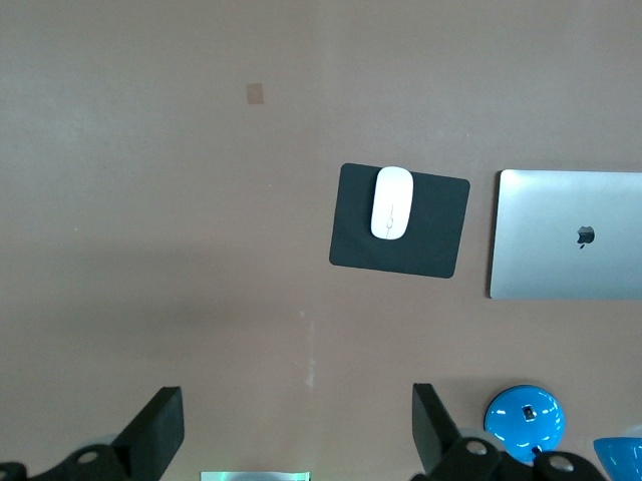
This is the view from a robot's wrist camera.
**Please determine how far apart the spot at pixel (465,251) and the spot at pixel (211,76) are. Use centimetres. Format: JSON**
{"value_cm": 47.9}

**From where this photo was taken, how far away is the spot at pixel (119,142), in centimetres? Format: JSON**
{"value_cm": 58.1}

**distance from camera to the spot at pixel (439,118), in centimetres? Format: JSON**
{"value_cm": 59.6}

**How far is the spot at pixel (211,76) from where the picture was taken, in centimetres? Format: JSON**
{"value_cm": 57.0}

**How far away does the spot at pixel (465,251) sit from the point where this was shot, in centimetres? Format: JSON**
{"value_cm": 63.5}

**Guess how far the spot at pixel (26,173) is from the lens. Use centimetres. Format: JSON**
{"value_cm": 58.3}

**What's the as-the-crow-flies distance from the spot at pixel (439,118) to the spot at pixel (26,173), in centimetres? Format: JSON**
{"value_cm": 63.4}

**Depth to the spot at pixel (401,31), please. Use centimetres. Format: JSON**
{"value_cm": 57.1}

